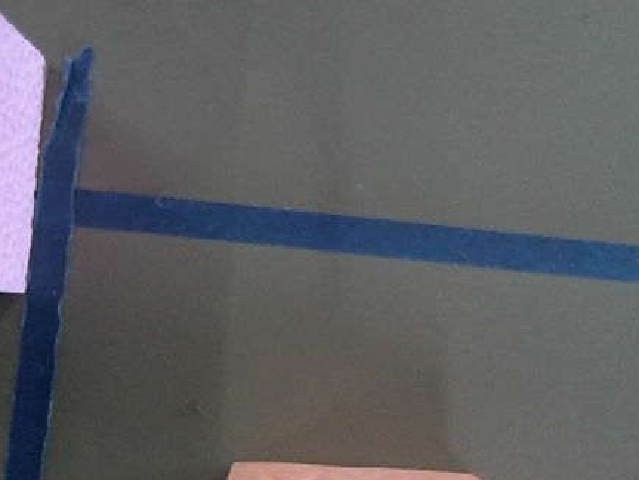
**Question:** Distance of the surface at x=339, y=477 from the lens?
[1] 0.812 meters [2] 0.163 meters [3] 0.475 meters [4] 0.278 meters
**Answer:** 2

**Question:** What distance is the surface at x=617, y=162 from the camera at?
[1] 0.186 meters [2] 0.295 meters
**Answer:** 1

**Question:** Depth reading at the surface at x=119, y=145?
[1] 0.339 meters [2] 0.178 meters
**Answer:** 2

